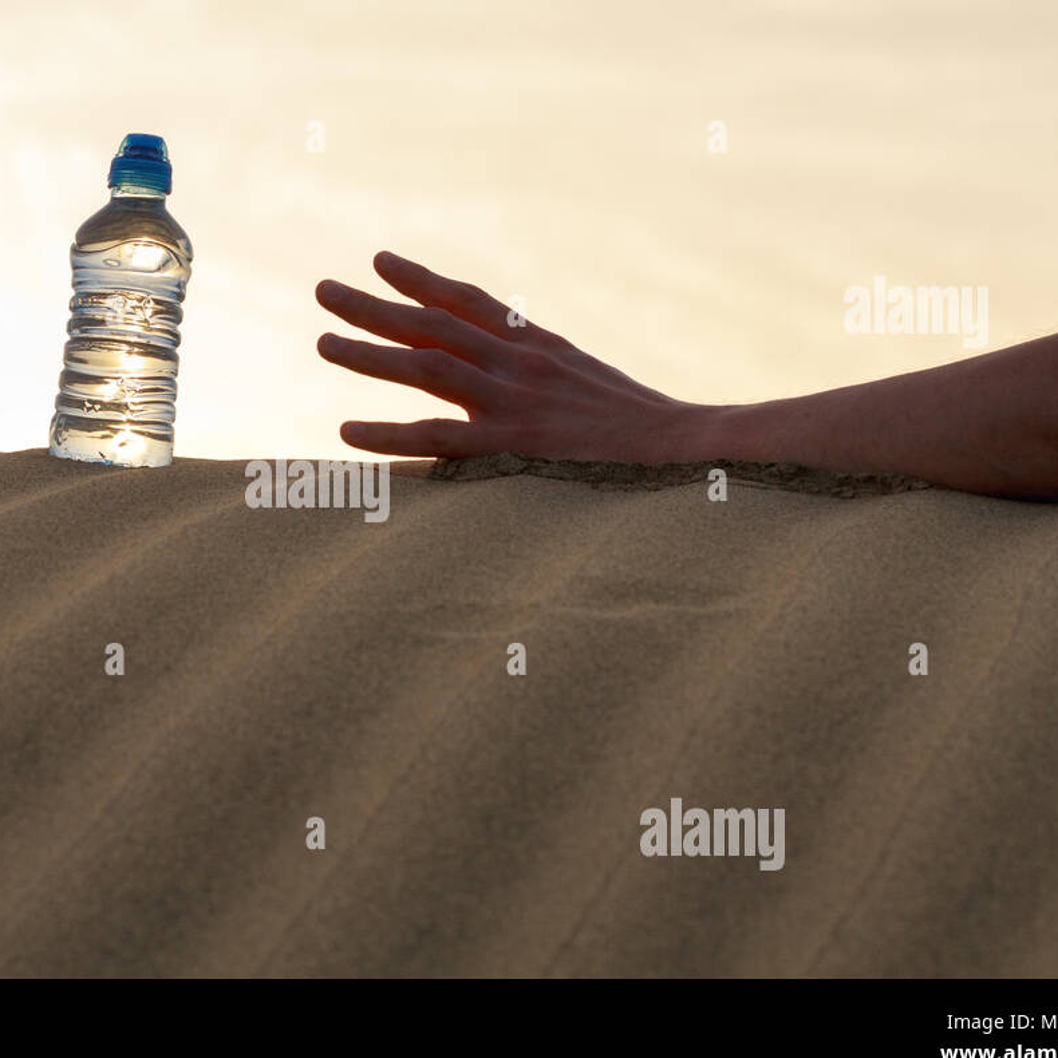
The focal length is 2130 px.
Along whichever side is longest, how long is the plastic water bottle? I need it in metres.

0.19 m.

Determine whether the plastic water bottle is wider than 0.1 m. (Y/N)

N.

